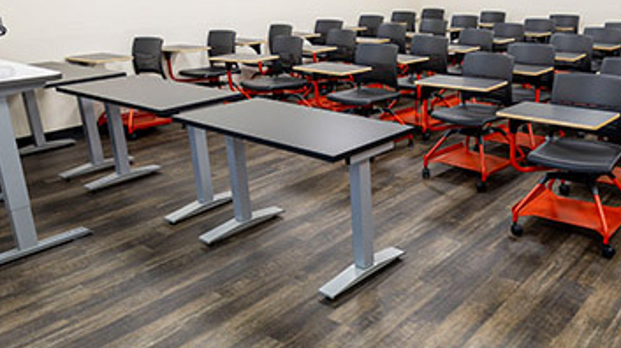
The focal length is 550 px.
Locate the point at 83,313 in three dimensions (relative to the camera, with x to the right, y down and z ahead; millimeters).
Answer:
(-1051, 662, 2986)

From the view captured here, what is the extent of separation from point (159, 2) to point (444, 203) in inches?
172

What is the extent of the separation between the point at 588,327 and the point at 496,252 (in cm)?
81

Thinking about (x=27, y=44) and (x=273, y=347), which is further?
(x=27, y=44)

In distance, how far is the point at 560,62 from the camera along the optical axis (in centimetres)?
524

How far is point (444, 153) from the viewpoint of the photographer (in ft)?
15.5

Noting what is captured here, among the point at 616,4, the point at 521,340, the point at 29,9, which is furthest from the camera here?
the point at 616,4

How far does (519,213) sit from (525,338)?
3.63ft

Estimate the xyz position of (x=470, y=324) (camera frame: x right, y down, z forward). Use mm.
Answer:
(757, 702, 2519)

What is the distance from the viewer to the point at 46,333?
2865 mm

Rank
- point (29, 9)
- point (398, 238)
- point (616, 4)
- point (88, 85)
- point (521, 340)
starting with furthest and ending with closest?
point (616, 4)
point (29, 9)
point (88, 85)
point (398, 238)
point (521, 340)

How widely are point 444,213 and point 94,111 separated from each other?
3001 mm

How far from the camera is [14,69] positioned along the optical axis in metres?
3.75

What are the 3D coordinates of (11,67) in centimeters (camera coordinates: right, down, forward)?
(-181, -68, 384)

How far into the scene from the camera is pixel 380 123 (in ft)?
9.30

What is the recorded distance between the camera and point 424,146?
5176 mm

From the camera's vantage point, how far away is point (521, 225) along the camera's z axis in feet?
11.0

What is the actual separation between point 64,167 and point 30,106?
2.74 feet

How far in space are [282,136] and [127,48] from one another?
433 centimetres

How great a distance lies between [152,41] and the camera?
6.08 m

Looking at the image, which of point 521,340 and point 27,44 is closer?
point 521,340

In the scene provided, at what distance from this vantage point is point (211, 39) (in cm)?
673

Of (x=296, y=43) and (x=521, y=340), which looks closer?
(x=521, y=340)
